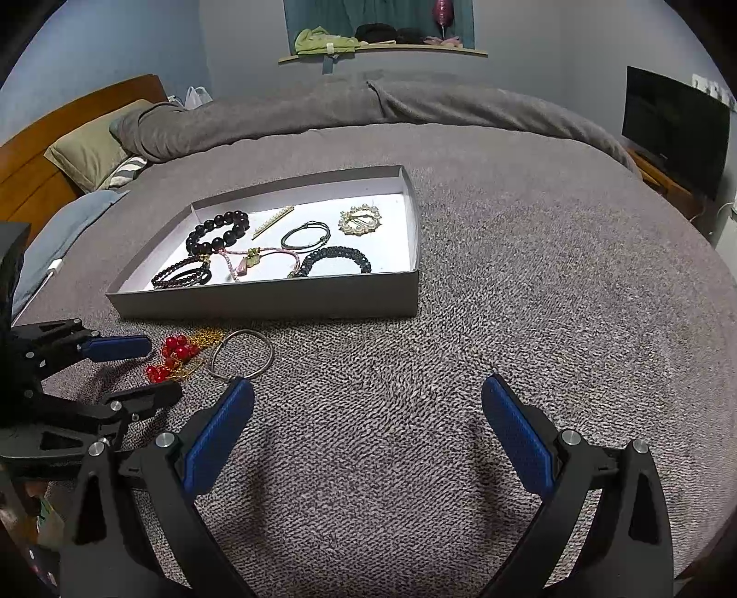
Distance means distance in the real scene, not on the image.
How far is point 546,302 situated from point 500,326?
0.158ft

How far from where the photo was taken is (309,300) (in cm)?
17.3

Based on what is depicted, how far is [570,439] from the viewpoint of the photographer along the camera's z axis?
0.062 metres

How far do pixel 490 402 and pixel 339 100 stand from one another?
0.803 m

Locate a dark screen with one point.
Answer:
(675, 129)

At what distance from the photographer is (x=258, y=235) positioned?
28.4 centimetres

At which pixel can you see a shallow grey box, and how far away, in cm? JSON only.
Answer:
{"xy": [277, 301], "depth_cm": 17.5}

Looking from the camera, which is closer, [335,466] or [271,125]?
[335,466]

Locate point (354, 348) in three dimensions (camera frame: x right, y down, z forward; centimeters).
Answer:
(-0.7, 2.7, 16.5)

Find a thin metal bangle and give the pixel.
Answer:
(242, 354)

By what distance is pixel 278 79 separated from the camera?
1.665 meters

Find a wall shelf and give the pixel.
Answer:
(414, 48)

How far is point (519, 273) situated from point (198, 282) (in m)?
0.279

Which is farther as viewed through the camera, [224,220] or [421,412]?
[224,220]

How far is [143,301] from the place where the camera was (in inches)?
7.40

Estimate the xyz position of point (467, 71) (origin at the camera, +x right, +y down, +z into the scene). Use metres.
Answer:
(0.786, -1.776, 1.534)

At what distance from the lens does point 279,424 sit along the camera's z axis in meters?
0.135

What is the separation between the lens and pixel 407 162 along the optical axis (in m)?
0.397

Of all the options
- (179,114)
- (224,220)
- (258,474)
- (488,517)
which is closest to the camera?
(488,517)

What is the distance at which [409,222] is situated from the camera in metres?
0.245

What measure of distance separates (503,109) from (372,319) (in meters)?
0.729
